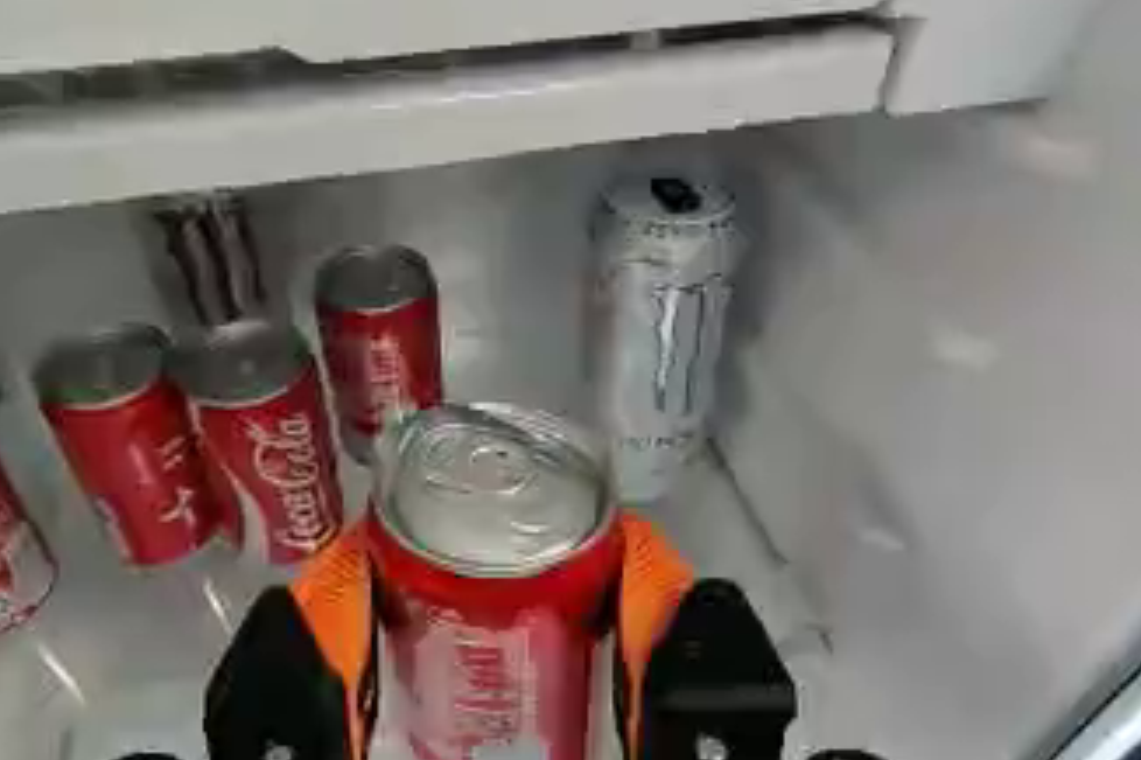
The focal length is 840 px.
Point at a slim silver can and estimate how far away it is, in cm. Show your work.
Pixel: (666, 323)
Edge pixels: (603, 339), (722, 339)
Size in pixels = 722 − 603 = 119 px
True size ≈ 4.9 cm
Distance = focal length × true size ÷ size in pixels = 840 × 4.9 ÷ 119 = 34.6 cm
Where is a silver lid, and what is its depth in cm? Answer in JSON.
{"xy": [498, 488], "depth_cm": 17.5}
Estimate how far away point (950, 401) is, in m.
0.255
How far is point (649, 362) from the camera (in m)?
0.352
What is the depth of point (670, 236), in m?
0.318
